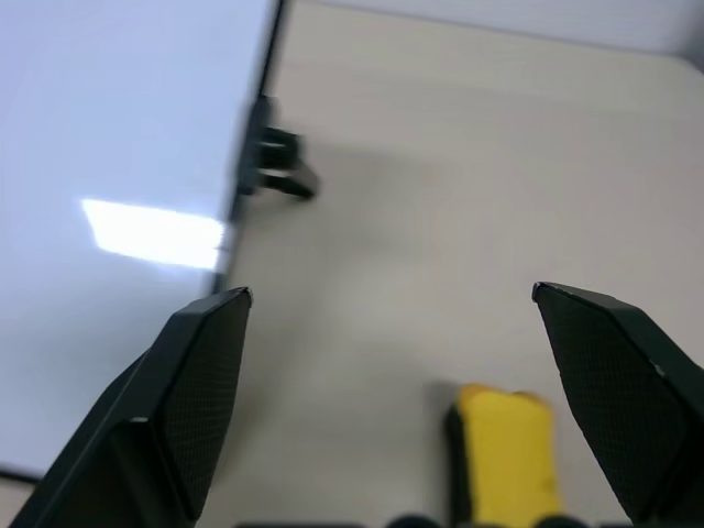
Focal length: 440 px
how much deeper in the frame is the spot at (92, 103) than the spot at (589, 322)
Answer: 7 centimetres
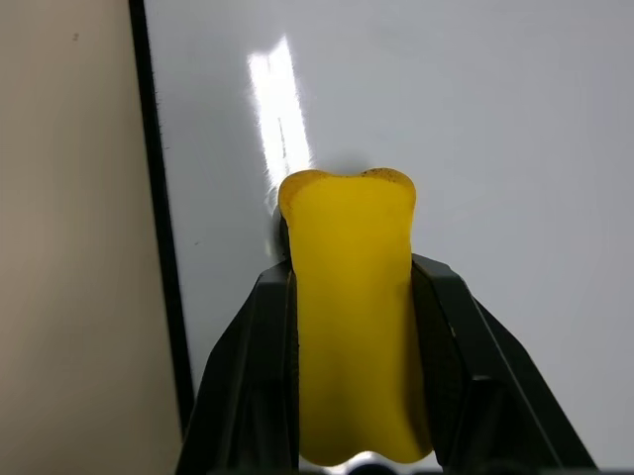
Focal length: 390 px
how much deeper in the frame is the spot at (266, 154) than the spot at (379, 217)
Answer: 3 centimetres
